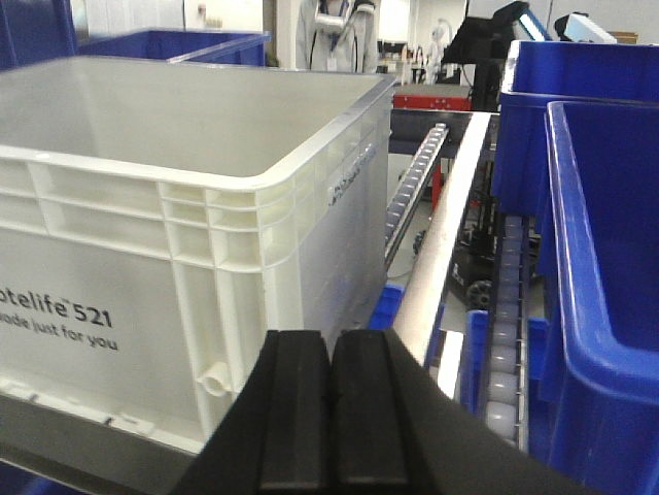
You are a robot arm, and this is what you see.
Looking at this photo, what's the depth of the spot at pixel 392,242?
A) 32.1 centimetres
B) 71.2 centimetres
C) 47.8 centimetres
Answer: B
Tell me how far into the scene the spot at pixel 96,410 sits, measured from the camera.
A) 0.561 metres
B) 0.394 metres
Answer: B
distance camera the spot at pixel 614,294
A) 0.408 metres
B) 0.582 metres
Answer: B
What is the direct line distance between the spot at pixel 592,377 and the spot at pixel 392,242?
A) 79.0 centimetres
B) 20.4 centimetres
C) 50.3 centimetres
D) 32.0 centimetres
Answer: C
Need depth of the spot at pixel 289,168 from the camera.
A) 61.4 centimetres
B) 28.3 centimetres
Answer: B
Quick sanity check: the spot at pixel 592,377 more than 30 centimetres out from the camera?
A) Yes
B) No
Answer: B
